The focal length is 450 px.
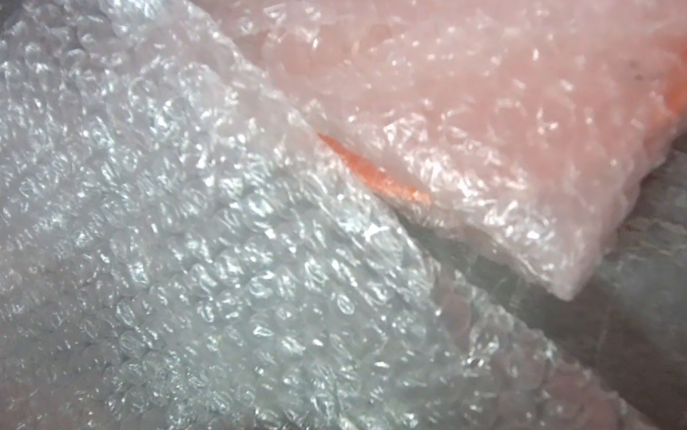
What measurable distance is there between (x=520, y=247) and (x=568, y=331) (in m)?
0.036

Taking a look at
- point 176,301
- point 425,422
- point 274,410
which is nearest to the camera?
point 425,422

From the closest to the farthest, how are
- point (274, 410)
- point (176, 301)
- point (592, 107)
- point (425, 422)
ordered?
point (592, 107) → point (425, 422) → point (274, 410) → point (176, 301)

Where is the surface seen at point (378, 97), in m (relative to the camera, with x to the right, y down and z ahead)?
(0.009, -0.025, 0.109)

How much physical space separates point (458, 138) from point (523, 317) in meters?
0.052

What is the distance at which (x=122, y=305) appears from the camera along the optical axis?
0.599 ft

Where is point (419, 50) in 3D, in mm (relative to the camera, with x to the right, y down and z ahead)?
(19, -35, 109)

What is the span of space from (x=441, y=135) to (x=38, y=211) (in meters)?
0.185

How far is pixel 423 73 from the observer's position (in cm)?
10.6

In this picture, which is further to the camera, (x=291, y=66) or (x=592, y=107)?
(x=291, y=66)

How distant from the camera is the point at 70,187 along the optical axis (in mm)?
207

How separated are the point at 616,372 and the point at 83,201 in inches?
8.01

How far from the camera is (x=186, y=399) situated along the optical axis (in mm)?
160

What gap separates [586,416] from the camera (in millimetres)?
102

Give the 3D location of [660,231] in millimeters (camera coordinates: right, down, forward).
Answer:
(84, 4, 106)

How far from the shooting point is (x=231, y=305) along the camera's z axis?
0.525ft

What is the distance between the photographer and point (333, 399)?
13.5cm

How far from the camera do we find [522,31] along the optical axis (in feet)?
0.331

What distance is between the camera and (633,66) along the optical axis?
9.1cm

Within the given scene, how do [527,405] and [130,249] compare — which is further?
[130,249]

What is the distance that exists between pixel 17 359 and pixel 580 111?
0.224m

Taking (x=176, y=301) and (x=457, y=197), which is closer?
(x=457, y=197)

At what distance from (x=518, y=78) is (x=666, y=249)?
0.058 metres
